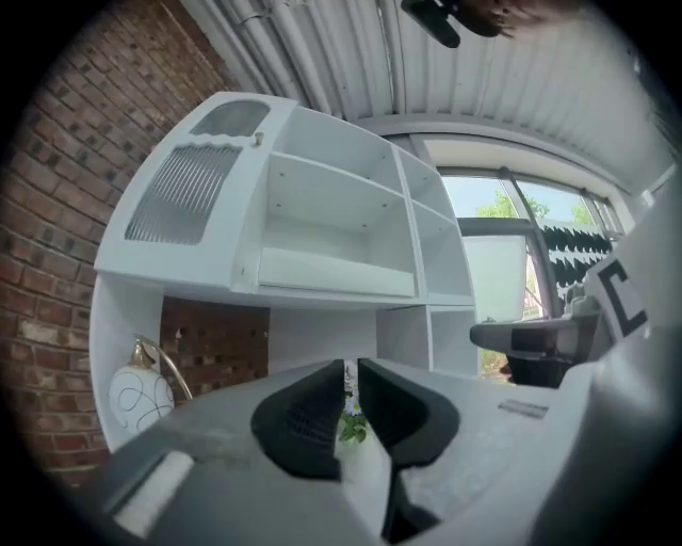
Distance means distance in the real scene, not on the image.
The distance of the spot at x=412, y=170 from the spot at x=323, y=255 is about 565mm.
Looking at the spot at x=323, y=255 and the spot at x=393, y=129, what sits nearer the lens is the spot at x=323, y=255.
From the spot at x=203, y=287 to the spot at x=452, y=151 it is 1793mm.
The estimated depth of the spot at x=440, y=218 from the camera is 506mm.
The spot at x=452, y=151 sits 1033mm from the camera.
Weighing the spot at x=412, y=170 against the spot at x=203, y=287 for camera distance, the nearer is the spot at x=203, y=287.
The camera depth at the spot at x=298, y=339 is 833mm.
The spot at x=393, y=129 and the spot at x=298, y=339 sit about 1688mm from each other.
